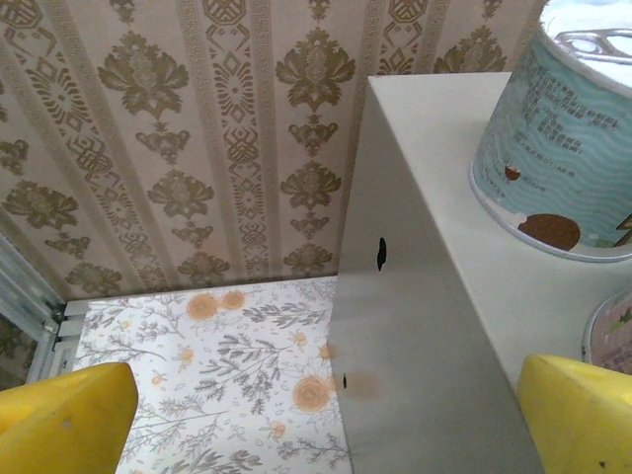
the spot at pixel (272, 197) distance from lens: 439 mm
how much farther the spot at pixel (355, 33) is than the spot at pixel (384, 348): 76 mm
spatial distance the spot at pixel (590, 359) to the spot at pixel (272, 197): 361 mm
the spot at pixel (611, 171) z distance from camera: 112 mm
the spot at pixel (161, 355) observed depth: 464 mm
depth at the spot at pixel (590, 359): 113 mm
